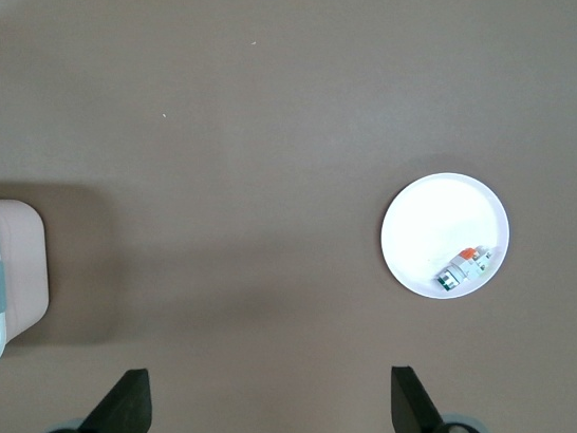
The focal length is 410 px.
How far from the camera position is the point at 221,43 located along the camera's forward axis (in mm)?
594

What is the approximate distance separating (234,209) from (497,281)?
1.346 ft

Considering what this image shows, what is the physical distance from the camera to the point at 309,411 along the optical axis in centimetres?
64.2

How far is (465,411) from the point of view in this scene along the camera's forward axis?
2.057 feet

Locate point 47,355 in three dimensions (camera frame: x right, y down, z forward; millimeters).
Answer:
(-390, 224, 657)

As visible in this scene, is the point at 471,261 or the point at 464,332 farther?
the point at 464,332

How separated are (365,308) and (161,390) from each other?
35.2 centimetres

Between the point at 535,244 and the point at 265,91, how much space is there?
1.500 feet

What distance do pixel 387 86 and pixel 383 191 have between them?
15.1 centimetres

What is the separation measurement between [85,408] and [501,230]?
2.331 feet

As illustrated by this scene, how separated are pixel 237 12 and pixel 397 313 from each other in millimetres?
501

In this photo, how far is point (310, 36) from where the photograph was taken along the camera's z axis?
585 millimetres

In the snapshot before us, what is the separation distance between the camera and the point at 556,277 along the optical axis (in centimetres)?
59.8

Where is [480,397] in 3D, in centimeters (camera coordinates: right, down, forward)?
(30.1, 28.4, 62.3)

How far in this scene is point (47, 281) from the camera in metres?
0.633

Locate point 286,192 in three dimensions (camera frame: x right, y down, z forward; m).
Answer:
(-0.002, -0.035, 0.610)

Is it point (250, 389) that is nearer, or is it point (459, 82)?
point (459, 82)

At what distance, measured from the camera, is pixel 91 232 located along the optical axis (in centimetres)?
63.3

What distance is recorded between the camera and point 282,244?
0.617 metres

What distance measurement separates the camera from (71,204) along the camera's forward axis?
2.067 ft

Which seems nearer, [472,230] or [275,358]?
[472,230]
